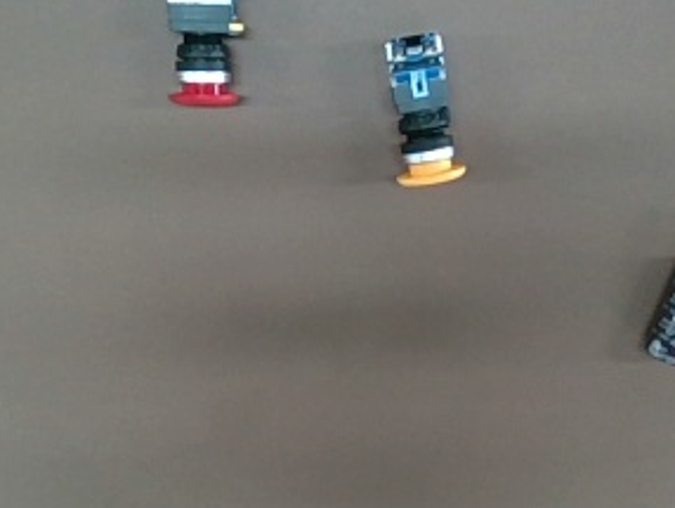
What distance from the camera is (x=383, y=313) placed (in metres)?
0.562

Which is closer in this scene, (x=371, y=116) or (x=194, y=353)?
(x=371, y=116)

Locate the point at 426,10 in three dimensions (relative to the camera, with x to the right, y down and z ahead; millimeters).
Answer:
(49, -134, 511)

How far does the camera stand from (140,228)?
0.548 metres

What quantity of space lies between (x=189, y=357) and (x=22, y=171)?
0.149 metres

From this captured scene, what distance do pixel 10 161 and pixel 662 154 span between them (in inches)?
14.96

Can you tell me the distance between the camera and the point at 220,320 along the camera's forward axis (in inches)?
22.22

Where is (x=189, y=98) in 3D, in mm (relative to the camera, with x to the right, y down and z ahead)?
(-79, -83, 498)

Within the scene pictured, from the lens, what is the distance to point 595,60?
1.696 feet

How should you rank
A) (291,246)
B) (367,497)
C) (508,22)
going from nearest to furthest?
(508,22) < (291,246) < (367,497)

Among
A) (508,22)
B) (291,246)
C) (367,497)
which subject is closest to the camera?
(508,22)

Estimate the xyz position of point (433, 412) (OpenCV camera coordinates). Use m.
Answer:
(0.061, 0.101, 0.580)

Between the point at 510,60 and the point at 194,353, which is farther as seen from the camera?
the point at 194,353

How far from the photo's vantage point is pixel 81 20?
515 mm

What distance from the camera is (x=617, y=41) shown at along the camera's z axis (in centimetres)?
51.4

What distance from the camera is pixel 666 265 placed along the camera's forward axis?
21.69 inches

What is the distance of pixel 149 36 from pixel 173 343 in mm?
184

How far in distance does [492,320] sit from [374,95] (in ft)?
0.510

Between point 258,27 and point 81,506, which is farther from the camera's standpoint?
point 81,506

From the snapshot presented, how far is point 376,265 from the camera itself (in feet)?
1.815

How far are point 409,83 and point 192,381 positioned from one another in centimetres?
23.1

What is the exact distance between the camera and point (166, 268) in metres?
0.555

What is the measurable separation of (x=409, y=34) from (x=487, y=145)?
3.05 inches
